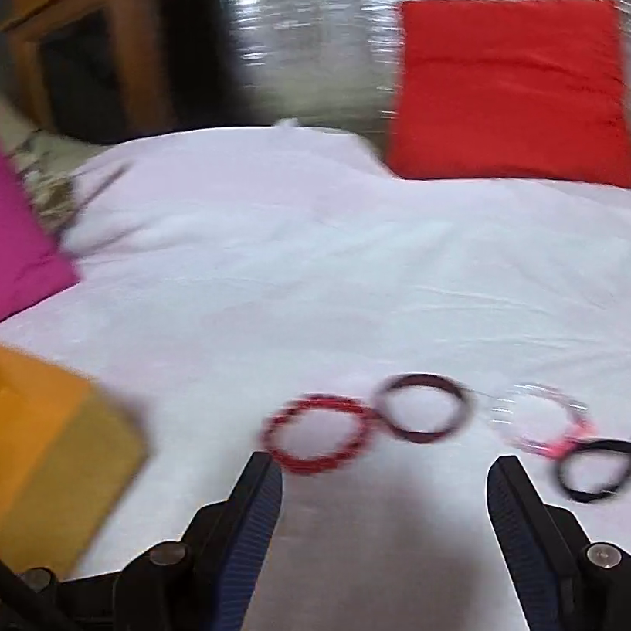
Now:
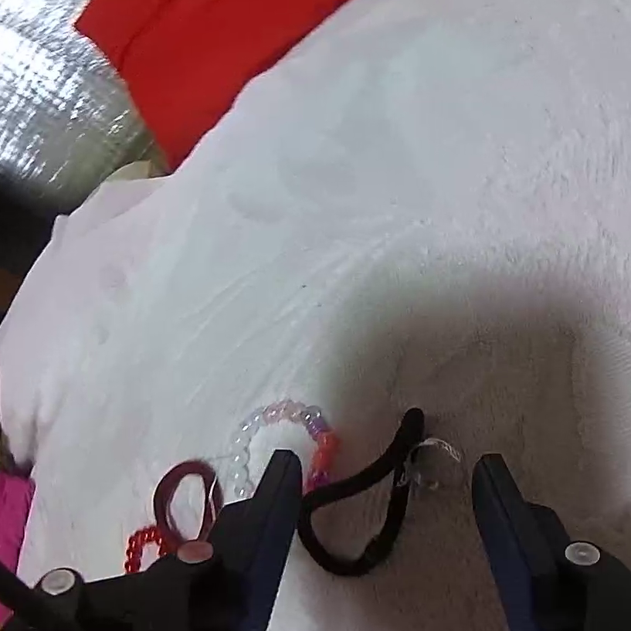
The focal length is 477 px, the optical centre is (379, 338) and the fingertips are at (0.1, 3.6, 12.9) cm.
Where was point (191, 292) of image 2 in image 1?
[442, 277]
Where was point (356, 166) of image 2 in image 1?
[621, 304]
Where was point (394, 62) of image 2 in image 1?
out of view
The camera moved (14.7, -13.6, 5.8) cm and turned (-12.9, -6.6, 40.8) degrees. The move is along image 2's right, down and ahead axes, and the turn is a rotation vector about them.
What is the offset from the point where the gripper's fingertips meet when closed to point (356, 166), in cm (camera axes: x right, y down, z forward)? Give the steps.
Same point in image 1: (621, 304)
Lens distortion: too large to triangulate
Depth by eye ≈ 23.8 cm
Right of the camera ≈ -1.2 cm
Down from the camera ≈ -9.0 cm
From the fingertips = (right, down, depth) − fingertips = (-1.2, -9.0, 23.8) − (0.1, 3.6, 12.9) = (-1.3, -12.6, 10.9) cm
Between the fingers? no
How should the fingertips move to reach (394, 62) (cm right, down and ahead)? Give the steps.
Same point in image 1: out of view, so can't triangulate
Depth by eye ≈ 26.5 cm
Right of the camera ≈ 0.9 cm
Down from the camera ≈ -17.4 cm
From the fingertips = (right, down, depth) − fingertips = (0.9, -17.4, 26.5) − (0.1, 3.6, 12.9) = (0.8, -21.0, 13.6) cm
Between the fingers? no
